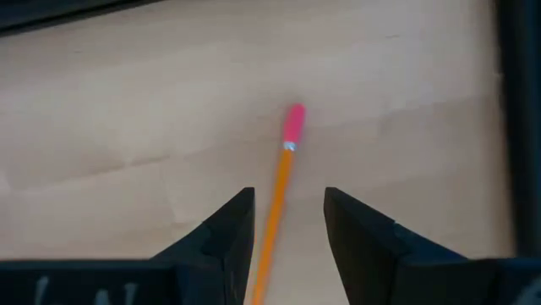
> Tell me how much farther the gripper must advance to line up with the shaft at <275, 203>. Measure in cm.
7.4 centimeters
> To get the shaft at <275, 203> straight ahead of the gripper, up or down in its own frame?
down
